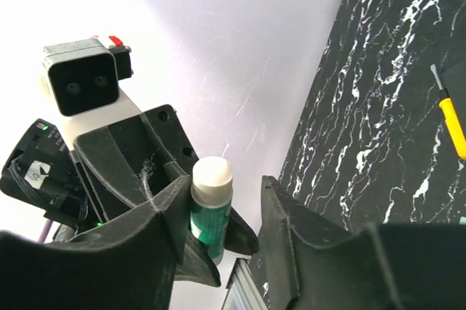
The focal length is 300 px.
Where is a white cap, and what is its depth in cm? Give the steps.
Pixel: (212, 168)
Opposite edges: (211, 205), (213, 156)
Apparent size = sqrt((213 - 211)^2 + (205 - 156)^2) = 49 px
Physical size ≈ 2.1 cm
Distance from the camera = focal length * physical size / apparent size = 300 * 2.1 / 49 = 12.9 cm
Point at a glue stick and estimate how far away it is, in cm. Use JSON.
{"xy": [212, 191], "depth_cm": 12.7}
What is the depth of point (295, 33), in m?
0.750
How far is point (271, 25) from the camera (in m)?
0.729
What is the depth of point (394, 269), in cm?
3.1
